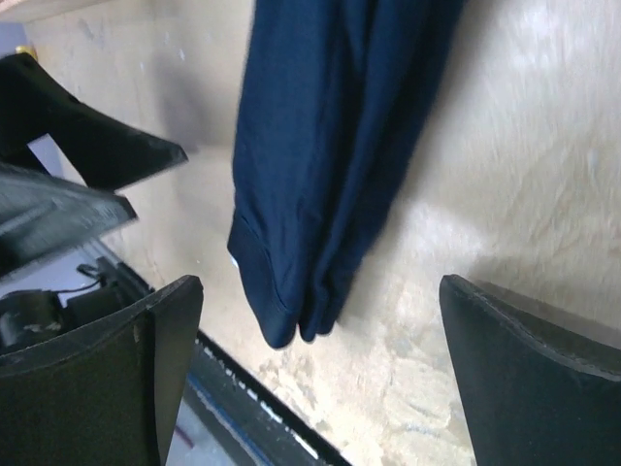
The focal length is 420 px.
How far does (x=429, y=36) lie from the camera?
0.129 m

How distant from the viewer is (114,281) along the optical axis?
541 mm

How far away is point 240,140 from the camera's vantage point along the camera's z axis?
211mm

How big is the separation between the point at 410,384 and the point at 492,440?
0.298ft

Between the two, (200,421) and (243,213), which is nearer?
(243,213)

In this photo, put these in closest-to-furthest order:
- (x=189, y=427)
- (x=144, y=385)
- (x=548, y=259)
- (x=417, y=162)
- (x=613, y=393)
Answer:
(x=613, y=393)
(x=144, y=385)
(x=548, y=259)
(x=417, y=162)
(x=189, y=427)

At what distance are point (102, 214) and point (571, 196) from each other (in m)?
0.195

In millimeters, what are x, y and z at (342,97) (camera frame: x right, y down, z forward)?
(10, -44, 136)

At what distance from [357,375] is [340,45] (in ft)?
0.530

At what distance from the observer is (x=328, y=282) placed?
0.619 feet

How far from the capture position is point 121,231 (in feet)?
1.664

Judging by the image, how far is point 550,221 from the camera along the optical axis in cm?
12.4

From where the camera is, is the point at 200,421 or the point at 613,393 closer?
the point at 613,393

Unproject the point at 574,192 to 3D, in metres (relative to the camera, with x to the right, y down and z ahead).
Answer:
(0.075, -0.011, 0.116)

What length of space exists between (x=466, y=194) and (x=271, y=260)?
0.095 meters

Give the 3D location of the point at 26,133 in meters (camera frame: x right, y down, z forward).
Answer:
(-0.174, -0.061, 0.263)

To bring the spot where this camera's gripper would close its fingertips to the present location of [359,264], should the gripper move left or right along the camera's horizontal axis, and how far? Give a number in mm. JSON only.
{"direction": "right", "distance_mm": 19}

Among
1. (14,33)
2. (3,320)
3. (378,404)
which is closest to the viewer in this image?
(378,404)

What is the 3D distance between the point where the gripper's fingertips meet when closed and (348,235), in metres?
0.031

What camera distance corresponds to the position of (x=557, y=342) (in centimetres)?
8.5

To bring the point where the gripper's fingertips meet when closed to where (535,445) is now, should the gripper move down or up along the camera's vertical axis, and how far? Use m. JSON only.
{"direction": "down", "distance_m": 0.025}

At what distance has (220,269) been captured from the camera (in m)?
0.318

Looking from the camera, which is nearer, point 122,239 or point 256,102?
point 256,102

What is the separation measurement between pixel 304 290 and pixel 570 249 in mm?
105

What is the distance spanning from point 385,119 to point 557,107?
0.162ft

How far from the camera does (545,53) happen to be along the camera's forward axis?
0.369 feet

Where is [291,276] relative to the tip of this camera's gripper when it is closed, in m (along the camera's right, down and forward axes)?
(-0.012, 0.001, 0.033)
